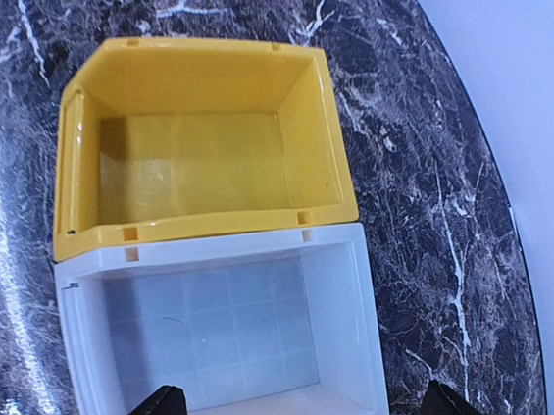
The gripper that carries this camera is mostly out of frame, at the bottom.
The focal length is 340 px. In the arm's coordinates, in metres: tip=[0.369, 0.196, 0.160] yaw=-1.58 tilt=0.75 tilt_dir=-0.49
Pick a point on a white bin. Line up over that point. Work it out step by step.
White bin: at (258, 323)
Spot straight below the gripper: (223, 349)
Error right in the image ~ 0.025 m
Error up in the image ~ 0.019 m
Image right, in the arm's axes = (cos(yaw), sin(yaw)) = (cos(-1.58), sin(-1.58)) = (-0.009, -1.000)
Image up, in the arm's axes = (-sin(yaw), cos(yaw)) = (1.000, -0.009)
Move = error right * image right + error up * image up = 0.025 * (-0.009, -1.000) + 0.019 * (1.000, -0.009) = (0.019, -0.025) m
Goal = tip + move = (0.369, 0.196) + (0.019, -0.025) = (0.388, 0.171) m
Distance to move = sqrt(0.019**2 + (-0.025)**2) = 0.031 m
Already lined up (within 0.02 m)? 0.031 >= 0.02, so no
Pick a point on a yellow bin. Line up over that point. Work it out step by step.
Yellow bin: at (192, 137)
Spot straight below the gripper: (223, 349)
Error right in the image ~ -0.031 m
Error up in the image ~ 0.154 m
Image right, in the arm's axes = (cos(yaw), sin(yaw)) = (cos(-1.58), sin(-1.58)) = (-0.009, -1.000)
Image up, in the arm's axes = (-sin(yaw), cos(yaw)) = (1.000, -0.009)
Move = error right * image right + error up * image up = -0.031 * (-0.009, -1.000) + 0.154 * (1.000, -0.009) = (0.154, 0.030) m
Goal = tip + move = (0.369, 0.196) + (0.154, 0.030) = (0.523, 0.226) m
Distance to move = sqrt(0.154**2 + 0.030**2) = 0.157 m
Already lined up (within 0.02 m)? 0.157 >= 0.02, so no
